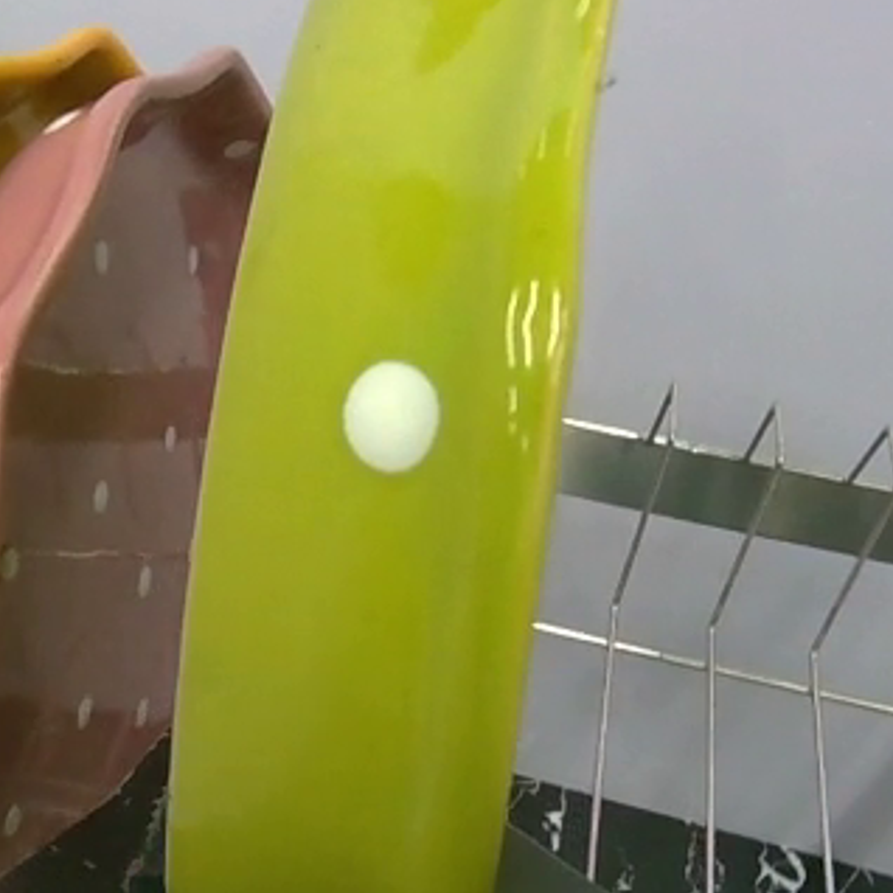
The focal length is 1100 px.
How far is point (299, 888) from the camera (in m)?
0.08
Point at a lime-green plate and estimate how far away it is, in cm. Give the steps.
Position in the image: (377, 501)
Edge pixels: (205, 484), (547, 533)
Apparent size = √((547 - 205)² + (533 - 484)²) = 345 px
Physical size ≈ 2.5 cm
Distance from the camera = focal length × physical size / apparent size = 1100 × 2.5 / 345 = 8.0 cm
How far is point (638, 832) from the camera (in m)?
0.66
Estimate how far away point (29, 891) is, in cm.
8.6
